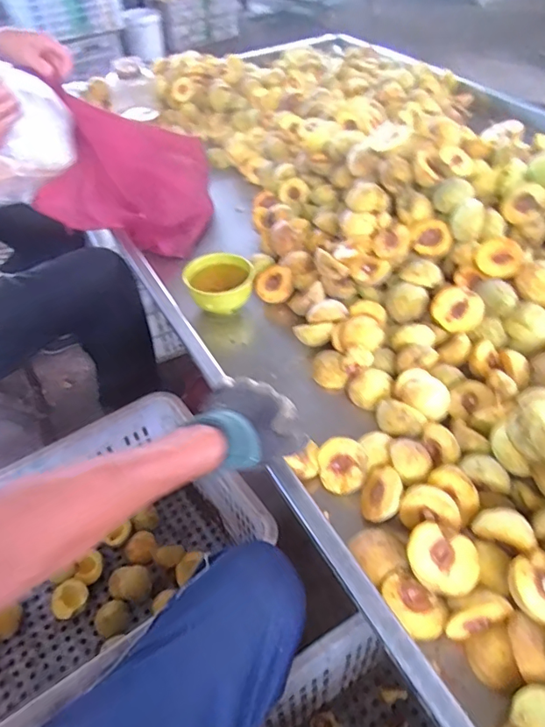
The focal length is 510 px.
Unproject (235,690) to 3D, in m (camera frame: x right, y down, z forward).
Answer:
(-0.032, 0.282, 0.436)

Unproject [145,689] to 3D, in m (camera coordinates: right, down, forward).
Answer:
(-0.109, 0.278, 0.431)

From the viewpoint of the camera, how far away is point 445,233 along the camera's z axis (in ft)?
2.507

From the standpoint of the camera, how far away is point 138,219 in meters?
0.993

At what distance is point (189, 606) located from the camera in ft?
1.554

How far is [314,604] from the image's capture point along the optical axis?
91.4 centimetres

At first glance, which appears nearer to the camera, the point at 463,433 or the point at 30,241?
the point at 463,433

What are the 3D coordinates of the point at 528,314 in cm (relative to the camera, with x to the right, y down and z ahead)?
(35.0, -6.6, 69.1)

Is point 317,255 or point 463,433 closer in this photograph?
point 463,433

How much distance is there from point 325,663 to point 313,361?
38.9 cm

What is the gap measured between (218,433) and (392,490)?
213 mm

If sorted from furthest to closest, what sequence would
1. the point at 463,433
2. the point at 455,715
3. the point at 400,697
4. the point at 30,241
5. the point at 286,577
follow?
the point at 30,241 > the point at 400,697 > the point at 463,433 > the point at 286,577 > the point at 455,715

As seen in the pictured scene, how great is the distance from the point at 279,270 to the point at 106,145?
405 mm

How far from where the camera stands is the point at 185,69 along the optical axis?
4.479ft

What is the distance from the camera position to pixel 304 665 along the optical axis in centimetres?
59.4

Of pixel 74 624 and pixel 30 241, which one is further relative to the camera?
pixel 30 241

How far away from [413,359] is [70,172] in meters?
0.687

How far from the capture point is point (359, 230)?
0.801m

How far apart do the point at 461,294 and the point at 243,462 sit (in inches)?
16.42

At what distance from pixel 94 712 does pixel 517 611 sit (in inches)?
14.84

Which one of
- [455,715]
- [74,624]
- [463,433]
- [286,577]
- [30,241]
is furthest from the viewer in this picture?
[30,241]

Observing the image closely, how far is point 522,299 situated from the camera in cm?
71.3

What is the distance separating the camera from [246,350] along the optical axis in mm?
780
